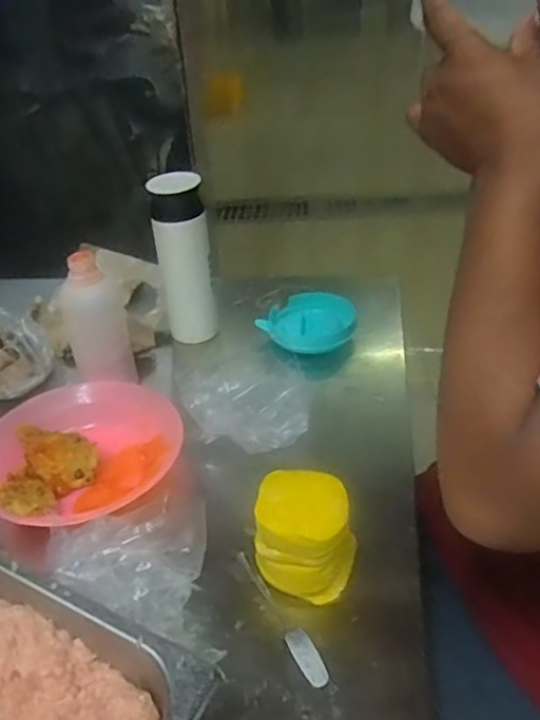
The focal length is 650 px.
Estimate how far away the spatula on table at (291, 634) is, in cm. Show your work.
Opposite edges: (243, 552), (320, 688)
Physical size ≈ 13.1 cm
Size in pixels = √((320 − 243)² + (688 − 552)²) = 156 px
Depth = focal length × physical size / size in pixels = 650 × 13.1 / 156 = 54.6 cm
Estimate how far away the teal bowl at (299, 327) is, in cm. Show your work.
Opposite edges: (254, 323), (356, 323)
Physical size ≈ 13.8 cm
Size in pixels = 356 − 254 = 102 px
Depth = focal length × physical size / size in pixels = 650 × 13.8 / 102 = 87.9 cm
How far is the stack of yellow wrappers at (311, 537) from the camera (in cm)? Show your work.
Opposite edges: (308, 469), (309, 603)
Physical size ≈ 11.5 cm
Size in pixels = √((309 − 308)² + (603 − 469)²) = 134 px
Depth = focal length × physical size / size in pixels = 650 × 11.5 / 134 = 55.8 cm
